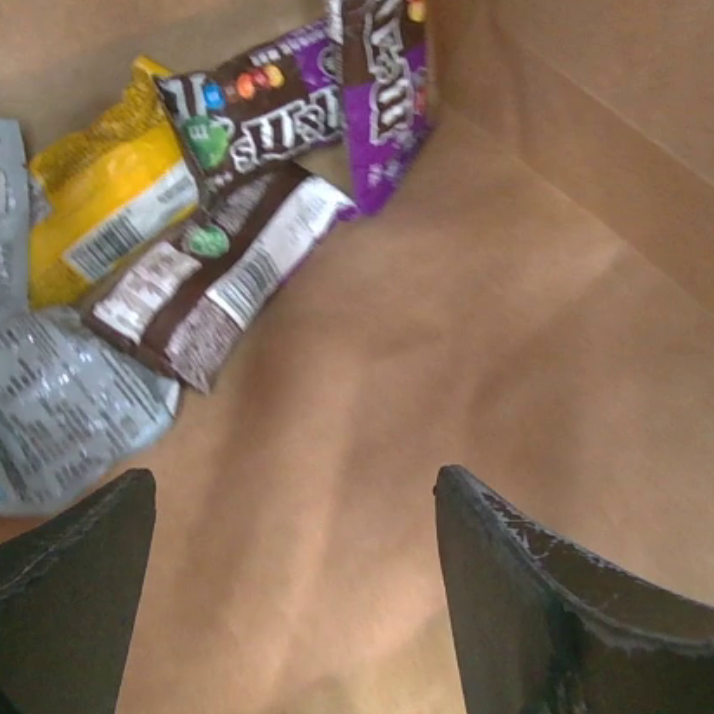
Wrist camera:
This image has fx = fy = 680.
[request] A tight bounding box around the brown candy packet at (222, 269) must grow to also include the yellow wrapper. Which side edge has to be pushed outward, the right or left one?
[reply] Left
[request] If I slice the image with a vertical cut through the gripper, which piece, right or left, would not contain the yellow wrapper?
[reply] Right
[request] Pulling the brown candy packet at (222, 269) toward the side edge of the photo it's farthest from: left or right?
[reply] Right
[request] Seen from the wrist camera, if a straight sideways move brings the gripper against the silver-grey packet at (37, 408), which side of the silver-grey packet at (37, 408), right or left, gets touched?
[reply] Right
